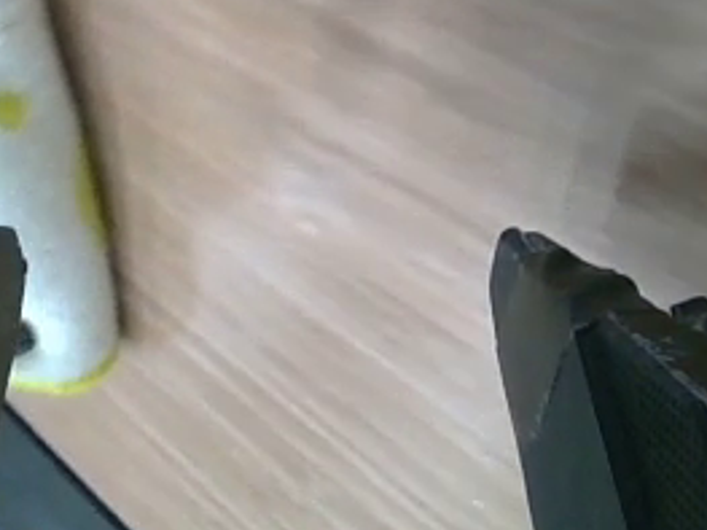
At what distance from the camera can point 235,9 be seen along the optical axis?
0.626ft

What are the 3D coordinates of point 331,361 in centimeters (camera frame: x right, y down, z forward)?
(-0.5, 2.0, 22.7)

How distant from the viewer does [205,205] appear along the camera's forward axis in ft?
0.761

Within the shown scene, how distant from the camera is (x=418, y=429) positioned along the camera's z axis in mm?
217

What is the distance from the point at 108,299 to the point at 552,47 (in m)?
0.161

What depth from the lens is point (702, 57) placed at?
0.433 ft

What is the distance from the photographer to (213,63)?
20.4 cm

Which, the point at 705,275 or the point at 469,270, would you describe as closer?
the point at 705,275

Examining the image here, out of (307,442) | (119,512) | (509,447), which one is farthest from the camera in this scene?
(119,512)

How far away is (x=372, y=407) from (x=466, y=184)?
2.74 inches

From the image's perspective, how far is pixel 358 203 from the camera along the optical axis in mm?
194

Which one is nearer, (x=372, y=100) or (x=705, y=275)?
(x=705, y=275)

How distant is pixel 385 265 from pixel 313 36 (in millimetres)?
45

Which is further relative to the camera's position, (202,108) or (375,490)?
(375,490)

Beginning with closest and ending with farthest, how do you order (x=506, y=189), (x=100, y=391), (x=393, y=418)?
(x=506, y=189) < (x=393, y=418) < (x=100, y=391)

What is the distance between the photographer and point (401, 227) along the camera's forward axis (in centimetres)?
18.9

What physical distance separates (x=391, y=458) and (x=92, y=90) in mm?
107

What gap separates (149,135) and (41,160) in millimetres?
25

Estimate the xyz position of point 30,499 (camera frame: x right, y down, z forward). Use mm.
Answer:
(-131, 94, 432)

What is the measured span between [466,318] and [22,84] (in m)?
0.109

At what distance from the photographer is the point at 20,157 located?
23.0 cm

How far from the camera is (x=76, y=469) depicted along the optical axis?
38.3 cm

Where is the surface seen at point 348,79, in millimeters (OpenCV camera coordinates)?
(-1, -32, 179)
